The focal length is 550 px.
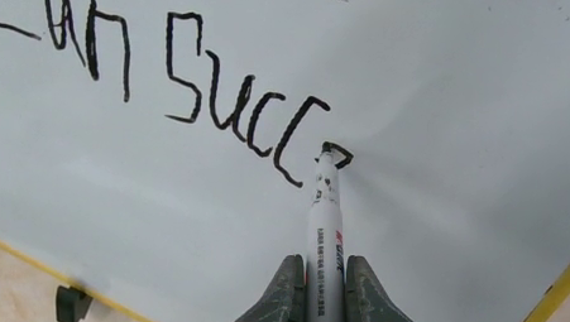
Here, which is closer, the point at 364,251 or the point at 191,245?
the point at 364,251

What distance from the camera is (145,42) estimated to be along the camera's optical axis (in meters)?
0.203

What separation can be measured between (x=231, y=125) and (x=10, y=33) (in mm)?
103

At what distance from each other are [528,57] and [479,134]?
0.092ft

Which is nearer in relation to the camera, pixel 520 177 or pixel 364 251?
pixel 520 177

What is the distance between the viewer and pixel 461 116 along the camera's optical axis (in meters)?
0.159

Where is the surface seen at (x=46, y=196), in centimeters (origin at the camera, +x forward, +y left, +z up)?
(30.8, 12.7, -2.0)

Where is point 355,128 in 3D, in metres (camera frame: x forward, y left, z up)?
(0.180, -0.024, 0.011)

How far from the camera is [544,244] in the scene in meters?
0.169

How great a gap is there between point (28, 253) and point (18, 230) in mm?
23

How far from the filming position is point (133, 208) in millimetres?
275

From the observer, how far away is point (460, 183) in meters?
0.172

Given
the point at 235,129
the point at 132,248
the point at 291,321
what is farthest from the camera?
the point at 132,248

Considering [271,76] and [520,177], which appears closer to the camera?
[520,177]

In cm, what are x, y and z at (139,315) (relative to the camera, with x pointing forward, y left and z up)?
(34.9, 9.0, -9.7)

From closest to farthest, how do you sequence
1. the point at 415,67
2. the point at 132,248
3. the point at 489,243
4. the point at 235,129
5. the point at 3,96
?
the point at 415,67, the point at 489,243, the point at 235,129, the point at 3,96, the point at 132,248

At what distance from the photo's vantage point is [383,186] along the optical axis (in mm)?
188

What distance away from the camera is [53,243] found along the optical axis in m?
0.339

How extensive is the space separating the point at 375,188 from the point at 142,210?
0.129m

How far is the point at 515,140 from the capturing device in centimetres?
15.4

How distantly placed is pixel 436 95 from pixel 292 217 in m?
0.086

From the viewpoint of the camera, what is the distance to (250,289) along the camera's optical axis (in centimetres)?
26.8

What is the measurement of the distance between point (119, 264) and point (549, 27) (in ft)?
0.852
